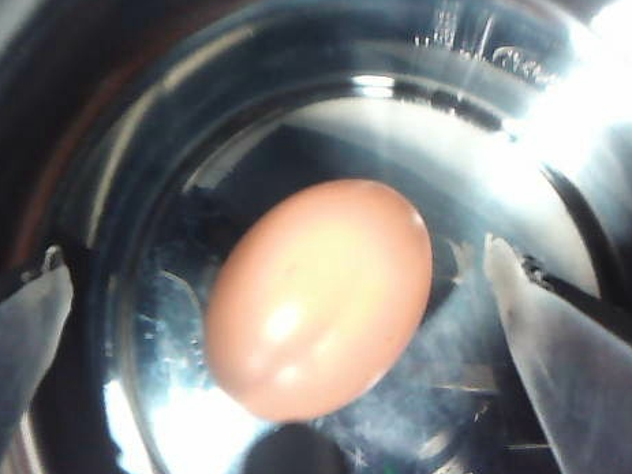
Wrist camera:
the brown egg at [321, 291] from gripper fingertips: 0.014 meters
